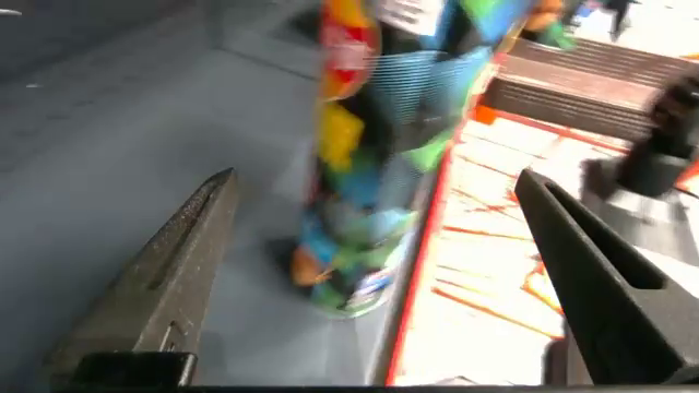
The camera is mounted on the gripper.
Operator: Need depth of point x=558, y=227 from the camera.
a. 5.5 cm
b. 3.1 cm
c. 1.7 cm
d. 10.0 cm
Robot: d
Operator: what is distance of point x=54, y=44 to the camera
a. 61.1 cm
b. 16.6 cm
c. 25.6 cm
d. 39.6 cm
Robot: c
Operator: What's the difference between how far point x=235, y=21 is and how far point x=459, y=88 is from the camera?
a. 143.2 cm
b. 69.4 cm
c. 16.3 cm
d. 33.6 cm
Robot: d
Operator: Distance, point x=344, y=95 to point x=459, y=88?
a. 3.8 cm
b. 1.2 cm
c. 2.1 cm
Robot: a
